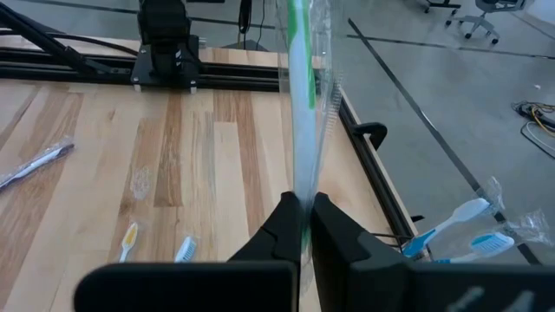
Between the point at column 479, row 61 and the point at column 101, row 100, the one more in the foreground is the point at column 101, row 100.
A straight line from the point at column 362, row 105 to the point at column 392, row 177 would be 2.3 feet long.
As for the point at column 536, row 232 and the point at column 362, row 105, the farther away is the point at column 362, row 105.
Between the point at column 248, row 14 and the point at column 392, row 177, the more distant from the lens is the point at column 392, row 177.
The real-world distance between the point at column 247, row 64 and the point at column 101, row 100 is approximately 1.0 feet.
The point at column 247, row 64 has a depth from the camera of 2.1 feet.
